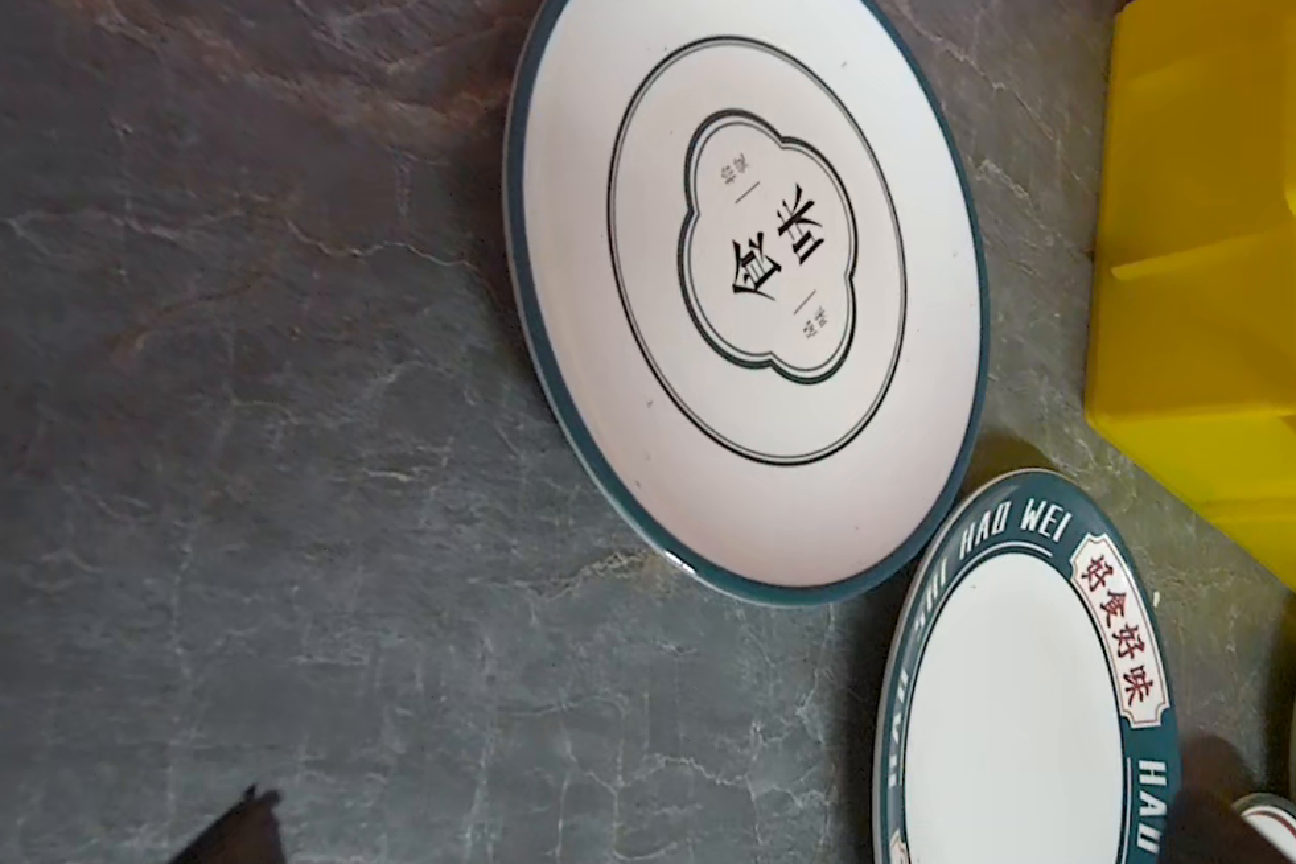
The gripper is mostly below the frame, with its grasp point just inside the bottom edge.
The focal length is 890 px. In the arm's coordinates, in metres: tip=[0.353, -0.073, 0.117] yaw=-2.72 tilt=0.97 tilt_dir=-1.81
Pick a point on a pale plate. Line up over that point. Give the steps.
Pale plate: pixel (736, 193)
Spot straight below the gripper: (356, 717)
Offset right in the image ≈ 0.094 m
Offset up in the image ≈ 0.124 m
Image right, in the arm's axes = (cos(yaw), sin(yaw)) = (cos(-2.72), sin(-2.72)) = (-0.912, -0.409)
Image up, in the arm's axes = (-sin(yaw), cos(yaw)) = (0.409, -0.912)
Move = offset right × image right + offset up × image up = 0.094 × (-0.912, -0.409) + 0.124 × (0.409, -0.912) = (-0.035, -0.152) m
Goal = tip + move = (0.353, -0.073) + (-0.035, -0.152) = (0.318, -0.225) m
Length of the move = √((-0.035)² + (-0.152)²) = 0.156 m
Lined up before moving (within 0.02 m)? 0.156 ≥ 0.02, so no
